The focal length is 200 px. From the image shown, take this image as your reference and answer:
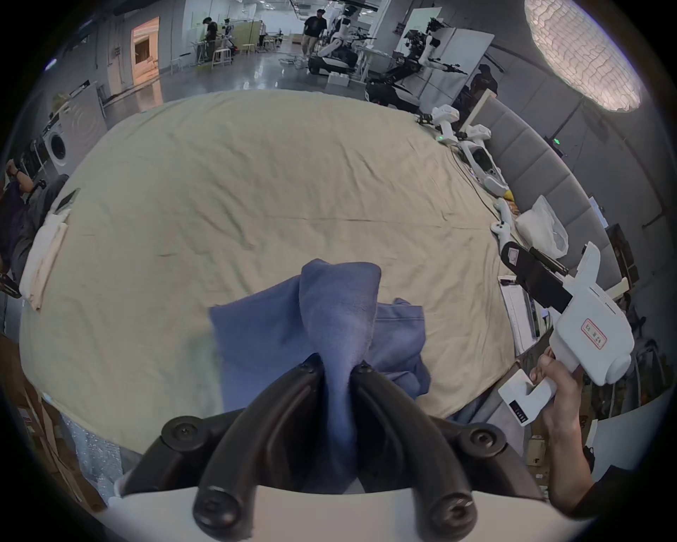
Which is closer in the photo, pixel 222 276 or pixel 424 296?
pixel 222 276

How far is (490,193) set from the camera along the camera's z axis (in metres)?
0.607

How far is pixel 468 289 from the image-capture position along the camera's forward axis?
0.354 metres

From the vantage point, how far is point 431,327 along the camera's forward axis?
29.4 cm

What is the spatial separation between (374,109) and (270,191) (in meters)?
0.711

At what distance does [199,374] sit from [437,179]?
687mm

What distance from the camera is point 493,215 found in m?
0.536

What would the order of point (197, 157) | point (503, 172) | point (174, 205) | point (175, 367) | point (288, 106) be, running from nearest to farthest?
1. point (175, 367)
2. point (174, 205)
3. point (197, 157)
4. point (288, 106)
5. point (503, 172)

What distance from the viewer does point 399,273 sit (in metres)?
0.319

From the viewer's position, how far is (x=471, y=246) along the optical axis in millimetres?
416

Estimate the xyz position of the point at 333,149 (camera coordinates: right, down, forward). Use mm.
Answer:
(-15, -296, 429)

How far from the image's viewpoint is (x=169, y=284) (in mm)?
214

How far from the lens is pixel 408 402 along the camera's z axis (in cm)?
6.4

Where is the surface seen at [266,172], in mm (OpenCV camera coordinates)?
(-141, -192, 342)

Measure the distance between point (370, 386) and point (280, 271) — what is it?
0.716 feet

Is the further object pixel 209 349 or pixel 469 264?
pixel 469 264

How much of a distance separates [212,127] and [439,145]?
835 mm

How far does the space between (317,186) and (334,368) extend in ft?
1.115

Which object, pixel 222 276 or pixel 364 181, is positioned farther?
pixel 364 181

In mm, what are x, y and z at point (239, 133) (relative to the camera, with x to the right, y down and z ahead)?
(-252, -350, 387)

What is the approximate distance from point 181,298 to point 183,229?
0.377ft

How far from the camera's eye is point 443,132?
675mm

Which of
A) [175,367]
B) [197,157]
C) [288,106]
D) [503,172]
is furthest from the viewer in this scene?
[503,172]
